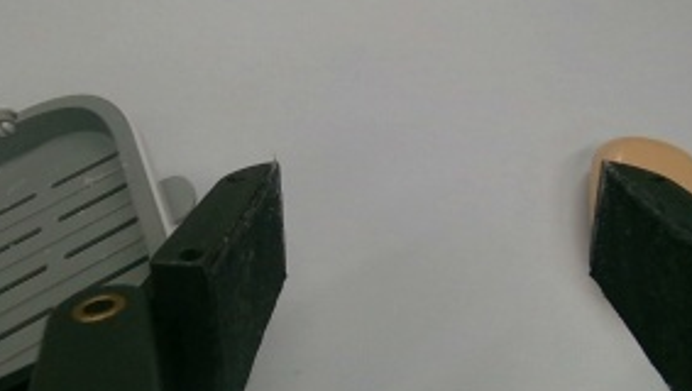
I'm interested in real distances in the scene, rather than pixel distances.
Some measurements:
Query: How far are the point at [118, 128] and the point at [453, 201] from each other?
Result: Straight line: 142 millimeters.
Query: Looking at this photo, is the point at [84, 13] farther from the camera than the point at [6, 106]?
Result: yes
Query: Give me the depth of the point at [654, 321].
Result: Roughly 81 millimeters.
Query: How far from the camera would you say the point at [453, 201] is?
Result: Somewhere near 243 millimeters.
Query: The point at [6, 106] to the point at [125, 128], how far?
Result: Approximately 130 millimeters.
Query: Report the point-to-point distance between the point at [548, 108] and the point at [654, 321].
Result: Approximately 224 millimeters.
